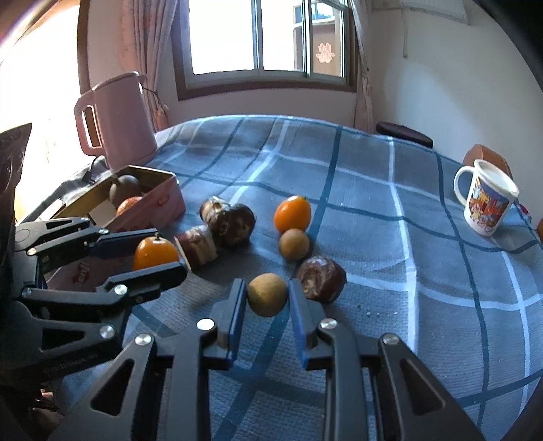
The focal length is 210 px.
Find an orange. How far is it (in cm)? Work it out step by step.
Pixel: (293, 213)
Edge pixels: (274, 216), (311, 211)
Size in the image = sqrt((311 - 274)**2 + (216 - 211)**2) = 37 px
Real size ~ 3.5 cm
Depth = focal length * real size / size in the image = 210 * 3.5 / 37 = 19.9 cm
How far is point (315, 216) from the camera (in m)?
0.229
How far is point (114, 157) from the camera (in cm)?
35.9
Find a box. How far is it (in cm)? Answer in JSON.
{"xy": [161, 206], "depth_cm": 21.1}
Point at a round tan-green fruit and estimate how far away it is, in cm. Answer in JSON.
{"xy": [266, 290], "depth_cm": 11.3}
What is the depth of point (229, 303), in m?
0.093
